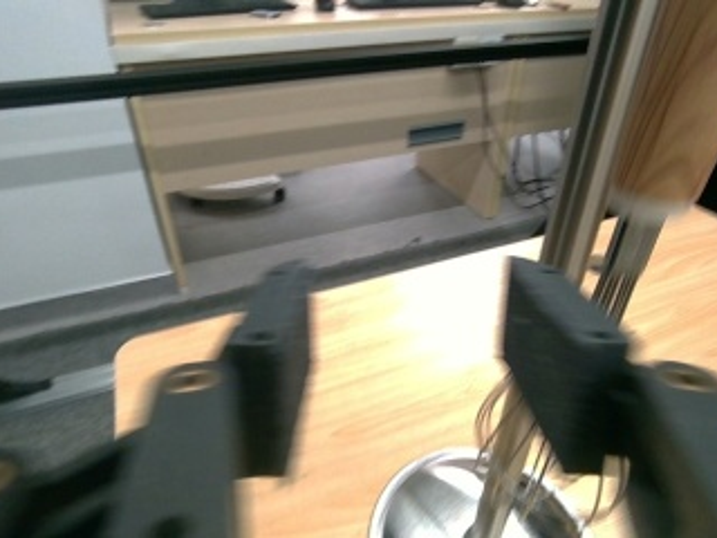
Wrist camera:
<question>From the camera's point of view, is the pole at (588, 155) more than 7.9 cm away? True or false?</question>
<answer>True.</answer>
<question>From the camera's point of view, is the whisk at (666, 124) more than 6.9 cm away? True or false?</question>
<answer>True.</answer>
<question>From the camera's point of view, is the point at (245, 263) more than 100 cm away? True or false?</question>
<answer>True.</answer>
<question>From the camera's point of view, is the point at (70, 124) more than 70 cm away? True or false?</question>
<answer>True.</answer>
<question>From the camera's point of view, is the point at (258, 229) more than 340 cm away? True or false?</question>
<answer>False.</answer>
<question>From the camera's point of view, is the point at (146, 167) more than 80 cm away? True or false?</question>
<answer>True.</answer>
